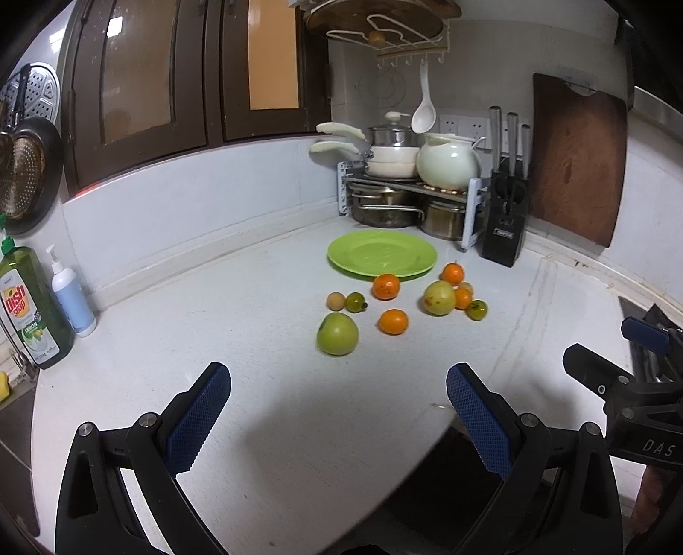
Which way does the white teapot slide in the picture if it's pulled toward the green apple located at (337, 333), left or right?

Left

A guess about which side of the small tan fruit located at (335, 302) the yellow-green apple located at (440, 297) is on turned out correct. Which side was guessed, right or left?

Right

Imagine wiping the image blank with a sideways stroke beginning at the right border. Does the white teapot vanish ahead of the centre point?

Yes

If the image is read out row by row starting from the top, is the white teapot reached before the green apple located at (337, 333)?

Yes

